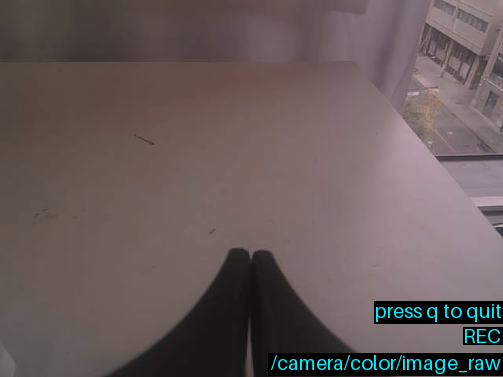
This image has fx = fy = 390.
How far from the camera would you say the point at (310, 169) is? 421 millimeters
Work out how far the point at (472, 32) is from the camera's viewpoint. 1897 millimeters
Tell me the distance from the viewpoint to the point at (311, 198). 381 millimeters
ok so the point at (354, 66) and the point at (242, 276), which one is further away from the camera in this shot The point at (354, 66)
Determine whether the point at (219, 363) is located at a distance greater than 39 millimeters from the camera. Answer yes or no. Yes
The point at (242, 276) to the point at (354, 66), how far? 625 millimeters
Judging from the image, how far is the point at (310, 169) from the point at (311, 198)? 50 millimeters
